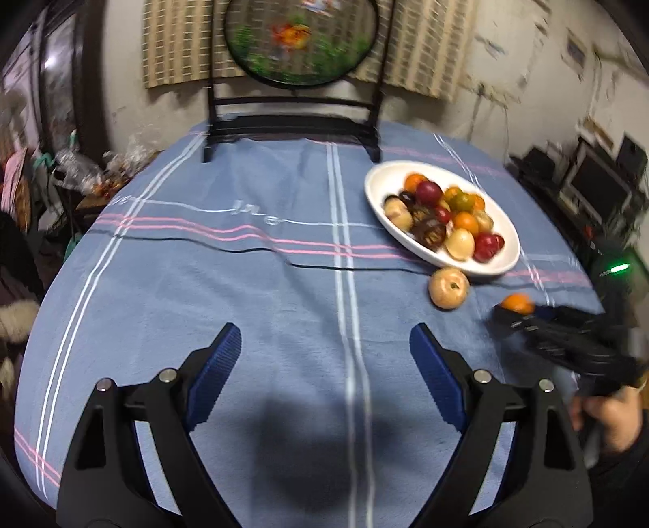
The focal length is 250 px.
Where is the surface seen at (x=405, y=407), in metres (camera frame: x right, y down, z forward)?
(0.067, 0.123, 0.171)

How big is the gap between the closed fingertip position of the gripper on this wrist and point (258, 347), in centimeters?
9.6

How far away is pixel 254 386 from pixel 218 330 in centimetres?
6.1

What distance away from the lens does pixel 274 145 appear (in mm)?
464

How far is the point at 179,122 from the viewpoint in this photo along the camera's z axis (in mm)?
971

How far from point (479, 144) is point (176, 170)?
1.378 m

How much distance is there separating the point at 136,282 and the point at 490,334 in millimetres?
398

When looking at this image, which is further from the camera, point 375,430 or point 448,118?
point 448,118

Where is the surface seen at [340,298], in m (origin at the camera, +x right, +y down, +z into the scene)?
(0.017, 0.040, 0.246)

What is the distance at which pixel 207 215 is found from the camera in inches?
11.88

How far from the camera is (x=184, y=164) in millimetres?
390

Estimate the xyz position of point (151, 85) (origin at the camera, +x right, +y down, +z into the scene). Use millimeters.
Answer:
(-824, -821, 752)

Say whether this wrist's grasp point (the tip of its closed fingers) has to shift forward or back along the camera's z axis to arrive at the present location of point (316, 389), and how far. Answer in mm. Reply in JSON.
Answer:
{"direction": "forward", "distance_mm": 47}

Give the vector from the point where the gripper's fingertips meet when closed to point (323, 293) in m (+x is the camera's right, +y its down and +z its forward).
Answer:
(0.000, 0.001, 0.117)

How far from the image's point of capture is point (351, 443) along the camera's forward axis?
0.149 m

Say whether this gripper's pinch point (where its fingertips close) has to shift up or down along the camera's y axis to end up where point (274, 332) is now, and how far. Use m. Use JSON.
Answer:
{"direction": "down", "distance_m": 0.029}

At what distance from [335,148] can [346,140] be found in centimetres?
6.2

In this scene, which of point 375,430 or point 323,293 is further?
point 323,293

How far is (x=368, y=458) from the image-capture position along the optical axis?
0.140 meters

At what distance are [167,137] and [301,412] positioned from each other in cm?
138.2

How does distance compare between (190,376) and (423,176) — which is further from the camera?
(423,176)

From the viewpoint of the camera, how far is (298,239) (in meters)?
0.293

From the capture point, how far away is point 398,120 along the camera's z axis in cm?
102.7

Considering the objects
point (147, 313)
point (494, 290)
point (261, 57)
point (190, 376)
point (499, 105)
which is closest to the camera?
point (190, 376)

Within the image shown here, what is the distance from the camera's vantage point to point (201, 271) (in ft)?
0.782

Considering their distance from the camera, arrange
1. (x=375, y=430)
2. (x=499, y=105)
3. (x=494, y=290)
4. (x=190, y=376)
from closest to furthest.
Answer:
1. (x=190, y=376)
2. (x=375, y=430)
3. (x=494, y=290)
4. (x=499, y=105)

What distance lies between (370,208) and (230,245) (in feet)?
0.641
